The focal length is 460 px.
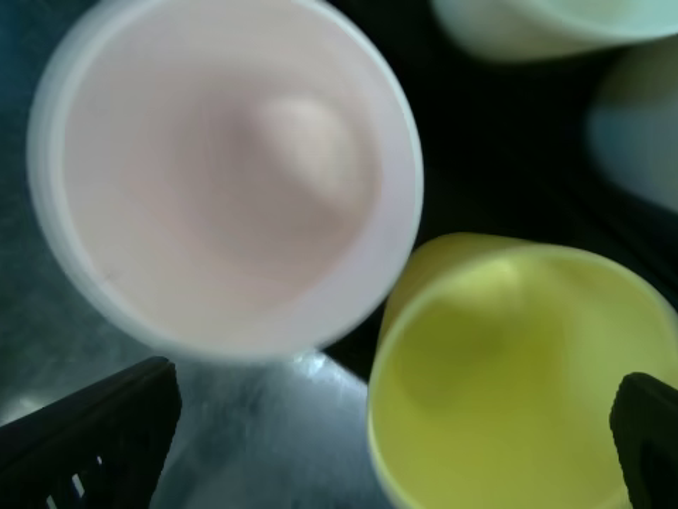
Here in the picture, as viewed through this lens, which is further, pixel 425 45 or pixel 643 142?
pixel 425 45

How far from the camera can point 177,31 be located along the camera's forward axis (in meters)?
0.10

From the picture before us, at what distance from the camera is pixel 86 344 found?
20.1 cm

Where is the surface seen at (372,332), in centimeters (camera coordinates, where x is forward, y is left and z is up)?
(19.9, -1.5, -3.4)

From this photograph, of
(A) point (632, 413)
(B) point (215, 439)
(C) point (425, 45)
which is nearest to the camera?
(A) point (632, 413)

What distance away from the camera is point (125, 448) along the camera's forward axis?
0.08 metres

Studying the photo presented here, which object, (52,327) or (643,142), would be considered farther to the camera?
(52,327)

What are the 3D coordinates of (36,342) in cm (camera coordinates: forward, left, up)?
(20.1, 12.7, -3.7)

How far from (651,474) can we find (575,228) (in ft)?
0.40

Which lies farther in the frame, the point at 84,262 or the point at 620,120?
the point at 620,120

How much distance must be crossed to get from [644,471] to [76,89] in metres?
0.14

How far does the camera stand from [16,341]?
20.1 cm

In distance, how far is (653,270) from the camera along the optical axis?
0.18 meters

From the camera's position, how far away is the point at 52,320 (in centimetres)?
20.0

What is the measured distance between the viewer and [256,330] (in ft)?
0.35

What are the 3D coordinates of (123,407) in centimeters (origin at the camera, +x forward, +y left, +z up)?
(8.2, 3.7, -2.7)

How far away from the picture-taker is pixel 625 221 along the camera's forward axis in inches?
7.11

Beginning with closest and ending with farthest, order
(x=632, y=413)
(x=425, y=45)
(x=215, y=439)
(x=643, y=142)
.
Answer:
(x=632, y=413) < (x=643, y=142) < (x=425, y=45) < (x=215, y=439)

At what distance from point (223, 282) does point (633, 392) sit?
0.09 m

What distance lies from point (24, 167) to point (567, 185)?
0.21 metres

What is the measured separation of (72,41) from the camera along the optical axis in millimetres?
177

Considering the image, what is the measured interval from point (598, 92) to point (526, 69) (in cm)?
2.9

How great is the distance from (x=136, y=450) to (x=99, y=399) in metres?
0.01
